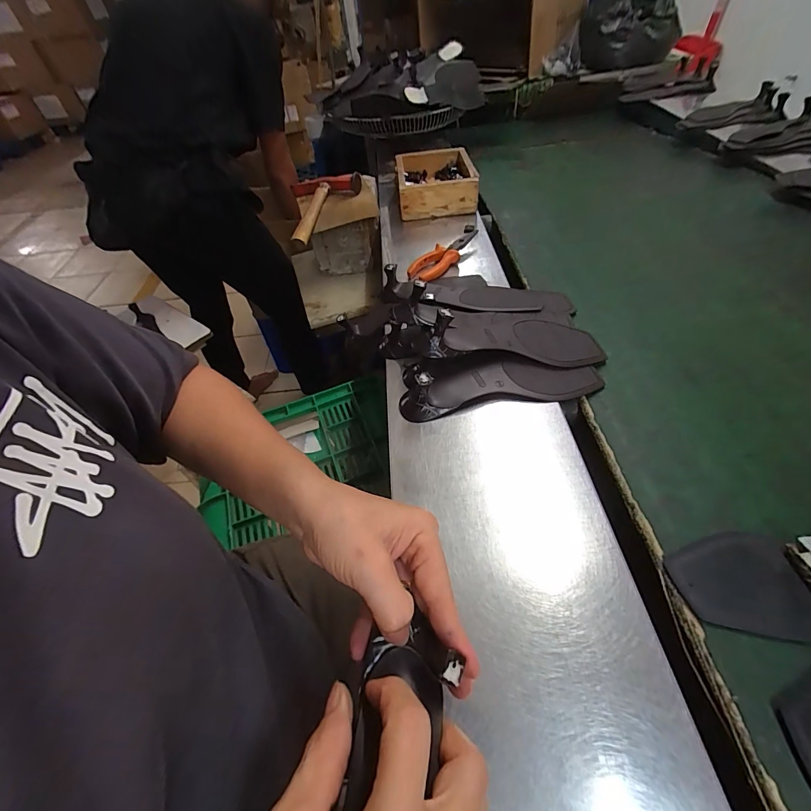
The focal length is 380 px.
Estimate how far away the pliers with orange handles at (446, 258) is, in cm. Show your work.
Opposite edges: (408, 279), (477, 232)
Actual size ≈ 13.9 cm
Size in the image = √((477 - 408)² + (279 - 232)²) = 83 px
Depth = focal length × actual size / size in the image = 380 × 13.9 / 83 = 63.6 cm
